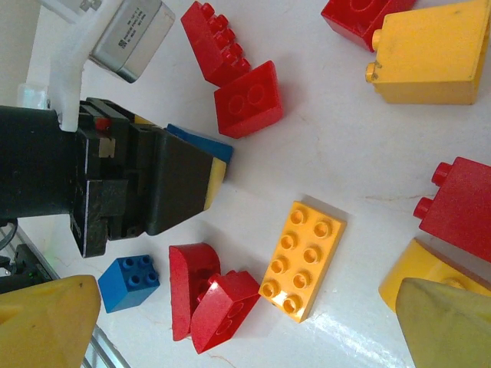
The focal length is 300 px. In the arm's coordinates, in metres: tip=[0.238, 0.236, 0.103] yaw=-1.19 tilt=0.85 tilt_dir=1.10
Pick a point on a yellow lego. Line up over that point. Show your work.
Yellow lego: pixel (311, 235)
Where the gripper would land: (347, 262)
Gap right in the picture ≈ -0.017 m
Gap up in the picture ≈ 0.015 m
Picture right, in the arm's axes = (cos(yaw), sin(yaw)) = (cos(-1.19), sin(-1.19)) = (0.372, -0.928)
Picture up, in the arm's axes = (-sin(yaw), cos(yaw)) = (0.928, 0.372)
Move = gap right × picture right + gap up × picture up = -0.017 × (0.372, -0.928) + 0.015 × (0.928, 0.372) = (0.008, 0.021) m
New position = tip + move = (0.238, 0.236) + (0.008, 0.021) = (0.246, 0.257) m
Length of the move = √(0.008² + 0.021²) = 0.022 m
Lined up before moving (within 0.02 m)? 0.022 ≥ 0.02, so no
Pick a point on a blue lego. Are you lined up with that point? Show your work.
Blue lego: pixel (130, 279)
Where the gripper would land: (347, 262)
Gap right in the picture ≈ -0.167 m
Gap up in the picture ≈ -0.024 m
Picture right, in the arm's axes = (cos(yaw), sin(yaw)) = (cos(-1.19), sin(-1.19)) = (0.372, -0.928)
Picture up, in the arm's axes = (-sin(yaw), cos(yaw)) = (0.928, 0.372)
Move = gap right × picture right + gap up × picture up = -0.167 × (0.372, -0.928) + (-0.024) × (0.928, 0.372) = (-0.084, 0.146) m
New position = tip + move = (0.238, 0.236) + (-0.084, 0.146) = (0.154, 0.382) m
Length of the move = √((-0.084)² + 0.146²) = 0.168 m
Lined up (within 0.02 m)? 0.168 ≥ 0.02, so no
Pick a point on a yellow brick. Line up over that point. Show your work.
Yellow brick: pixel (416, 262)
Where the gripper would land: (347, 262)
Gap right in the picture ≈ 0.036 m
Gap up in the picture ≈ 0.005 m
Picture right, in the arm's axes = (cos(yaw), sin(yaw)) = (cos(-1.19), sin(-1.19)) = (0.372, -0.928)
Picture up, in the arm's axes = (-sin(yaw), cos(yaw)) = (0.928, 0.372)
Move = gap right × picture right + gap up × picture up = 0.036 × (0.372, -0.928) + 0.005 × (0.928, 0.372) = (0.018, -0.032) m
New position = tip + move = (0.238, 0.236) + (0.018, -0.032) = (0.256, 0.204) m
Length of the move = √(0.018² + (-0.032)²) = 0.037 m
Lined up before moving (within 0.02 m)? 0.037 ≥ 0.02, so no
